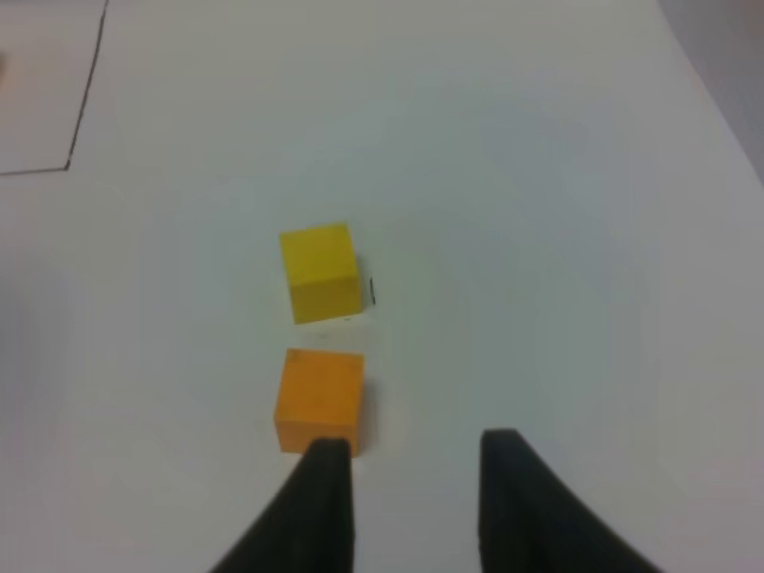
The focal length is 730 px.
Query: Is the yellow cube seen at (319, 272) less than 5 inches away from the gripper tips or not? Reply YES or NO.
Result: NO
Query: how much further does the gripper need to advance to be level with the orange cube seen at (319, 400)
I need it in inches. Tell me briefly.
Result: I'd say 8.4 inches.
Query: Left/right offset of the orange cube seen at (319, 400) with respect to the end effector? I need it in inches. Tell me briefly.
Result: 1.1 inches left, roughly.
